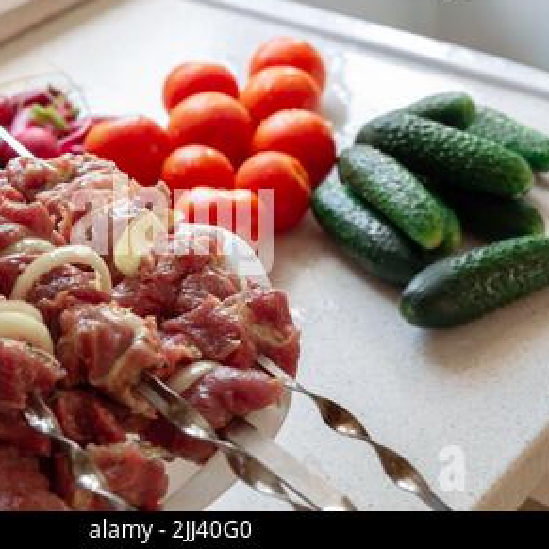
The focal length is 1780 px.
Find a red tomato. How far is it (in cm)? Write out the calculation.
Pixel: (212, 125)
Endpoints: (172, 114), (249, 136)
Span in pixels = √((249 − 172)² + (136 − 114)²) = 80 px
Actual span ≈ 5.4 cm
Distance = focal length × actual span ÷ span in pixels = 1780 × 5.4 ÷ 80 = 120.2 cm
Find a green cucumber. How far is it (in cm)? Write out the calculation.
Pixel: (449, 155)
Endpoints: (365, 127), (532, 183)
Span in pixels = √((532 − 365)² + (183 − 127)²) = 176 px
Actual span ≈ 11.3 cm
Distance = focal length × actual span ÷ span in pixels = 1780 × 11.3 ÷ 176 = 114.3 cm
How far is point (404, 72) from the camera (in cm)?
133.1
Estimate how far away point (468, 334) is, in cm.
106.4
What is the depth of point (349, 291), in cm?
110.6
